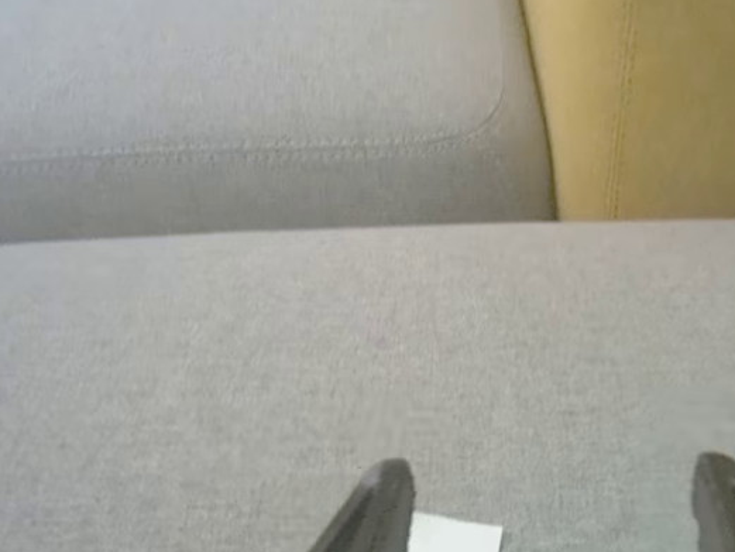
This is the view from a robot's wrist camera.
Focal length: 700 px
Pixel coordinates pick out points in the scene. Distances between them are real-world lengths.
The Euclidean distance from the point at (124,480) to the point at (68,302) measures 4.4 in.
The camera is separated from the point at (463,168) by 19.1 in.
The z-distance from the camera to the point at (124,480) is 8.6 in.
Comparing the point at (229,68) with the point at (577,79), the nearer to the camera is the point at (577,79).
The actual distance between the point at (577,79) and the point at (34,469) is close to 13.9 in.
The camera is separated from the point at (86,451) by 9.1 in.
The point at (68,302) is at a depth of 12.2 in.
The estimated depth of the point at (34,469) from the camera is 9.0 in.
